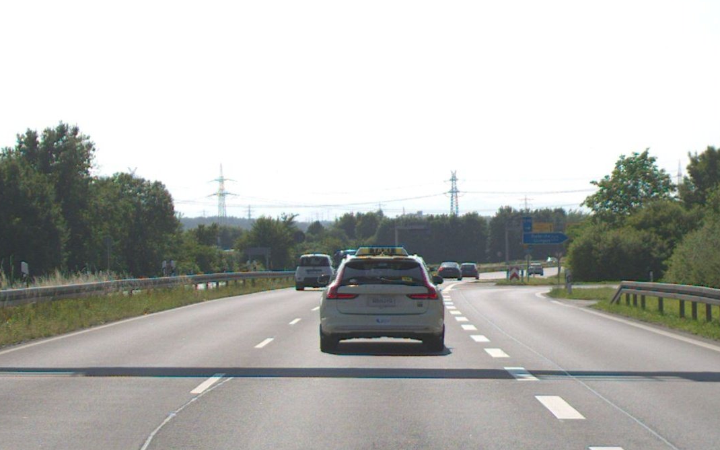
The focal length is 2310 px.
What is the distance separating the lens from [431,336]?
3331cm

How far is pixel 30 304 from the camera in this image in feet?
139

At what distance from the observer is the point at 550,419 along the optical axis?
2072 cm

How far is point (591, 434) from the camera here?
1896cm

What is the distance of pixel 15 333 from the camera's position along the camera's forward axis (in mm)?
36686

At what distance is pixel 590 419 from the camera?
67.4 ft
